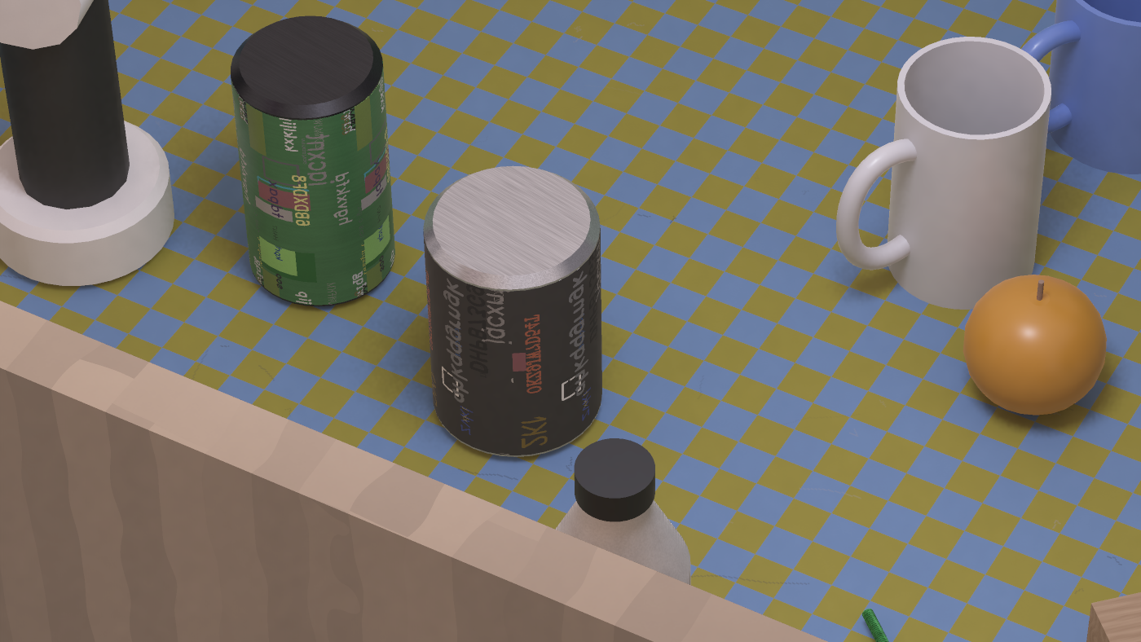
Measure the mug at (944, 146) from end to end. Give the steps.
Physical span ≈ 12.0 cm
Edges: (929, 302), (956, 38)
Span in pixels = √((956 - 929)² + (302 - 38)²) = 265 px
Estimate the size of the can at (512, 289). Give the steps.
Physical span ≈ 12.6 cm
Edges: (510, 166), (515, 456)
Span in pixels = √((515 - 510)² + (456 - 166)²) = 290 px
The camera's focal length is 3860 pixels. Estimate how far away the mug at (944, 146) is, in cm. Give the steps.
Distance from the camera = focal length × physical span / span in pixels = 3860 × 12.0 / 265 = 174.8 cm
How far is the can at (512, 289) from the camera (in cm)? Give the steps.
Distance from the camera = focal length × physical span / span in pixels = 3860 × 12.6 / 290 = 167.7 cm
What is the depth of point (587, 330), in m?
1.628
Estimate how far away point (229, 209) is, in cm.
177.6
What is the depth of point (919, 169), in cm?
167.6
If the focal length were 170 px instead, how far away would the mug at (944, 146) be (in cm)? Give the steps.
Distance from the camera = focal length × physical span / span in pixels = 170 × 12.0 / 265 = 7.7 cm
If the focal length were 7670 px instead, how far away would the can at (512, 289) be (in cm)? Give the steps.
Distance from the camera = focal length × physical span / span in pixels = 7670 × 12.6 / 290 = 333.2 cm
